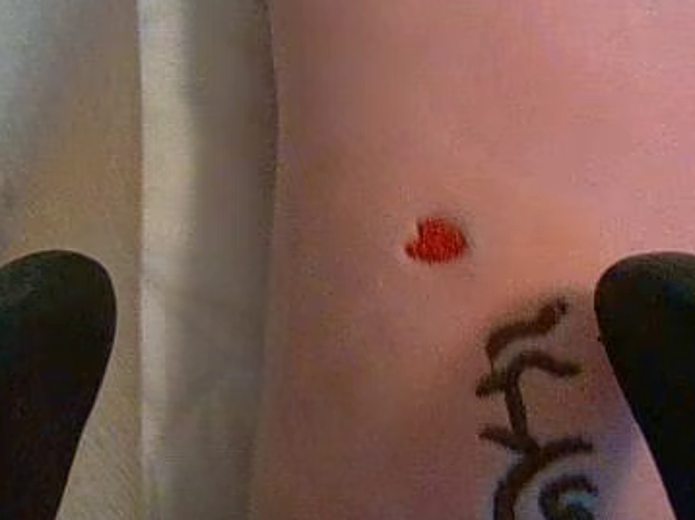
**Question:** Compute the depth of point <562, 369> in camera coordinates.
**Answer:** 11.2 cm or so.

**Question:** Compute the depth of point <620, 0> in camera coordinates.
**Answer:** 13.4 cm or so.

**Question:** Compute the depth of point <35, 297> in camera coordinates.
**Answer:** 8.3 cm or so.

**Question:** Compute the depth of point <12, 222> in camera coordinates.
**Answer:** 11.8 cm or so.

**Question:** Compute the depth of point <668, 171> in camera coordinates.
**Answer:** 12.2 cm or so.

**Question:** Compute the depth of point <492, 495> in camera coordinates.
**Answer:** 11.1 cm or so.

